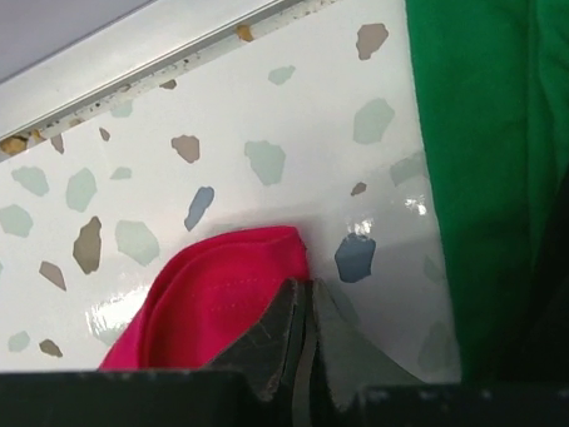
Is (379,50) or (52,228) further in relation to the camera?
(52,228)

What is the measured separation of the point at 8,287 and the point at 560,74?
0.642 feet

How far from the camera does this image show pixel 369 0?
0.470 feet

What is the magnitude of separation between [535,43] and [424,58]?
0.094 ft

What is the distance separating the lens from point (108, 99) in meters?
0.19

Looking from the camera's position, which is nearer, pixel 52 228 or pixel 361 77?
pixel 361 77

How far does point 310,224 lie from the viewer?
0.15 meters

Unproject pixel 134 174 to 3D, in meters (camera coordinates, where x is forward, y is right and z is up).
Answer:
(0.171, -0.051, 0.013)

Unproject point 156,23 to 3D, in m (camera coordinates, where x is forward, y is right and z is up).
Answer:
(0.182, -0.046, 0.069)

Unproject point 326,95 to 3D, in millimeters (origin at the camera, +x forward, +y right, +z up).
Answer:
(149, 13, 35)

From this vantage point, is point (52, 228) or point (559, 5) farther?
point (52, 228)

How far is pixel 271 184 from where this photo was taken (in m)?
0.16

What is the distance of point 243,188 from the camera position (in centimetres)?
15.9

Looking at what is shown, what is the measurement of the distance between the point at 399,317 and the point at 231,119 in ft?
0.26

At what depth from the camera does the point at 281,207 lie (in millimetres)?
155

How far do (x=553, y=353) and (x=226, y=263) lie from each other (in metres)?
0.09

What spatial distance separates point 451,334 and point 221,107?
100 millimetres

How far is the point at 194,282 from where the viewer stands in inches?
6.07

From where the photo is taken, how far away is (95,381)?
0.03 m

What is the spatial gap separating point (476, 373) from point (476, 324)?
0.01 m

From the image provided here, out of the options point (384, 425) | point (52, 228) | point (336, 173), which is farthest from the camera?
point (52, 228)

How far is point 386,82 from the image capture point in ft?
0.47

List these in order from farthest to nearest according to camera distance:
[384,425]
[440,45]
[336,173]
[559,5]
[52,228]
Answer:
[52,228] > [336,173] > [440,45] > [559,5] > [384,425]
